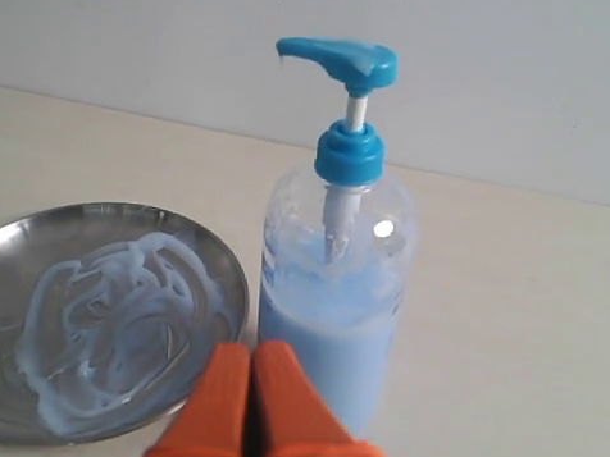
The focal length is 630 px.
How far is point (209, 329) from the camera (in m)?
0.501
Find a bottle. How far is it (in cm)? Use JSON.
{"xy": [340, 220], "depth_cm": 33.5}
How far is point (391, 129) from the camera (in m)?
0.671
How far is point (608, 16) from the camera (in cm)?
53.7
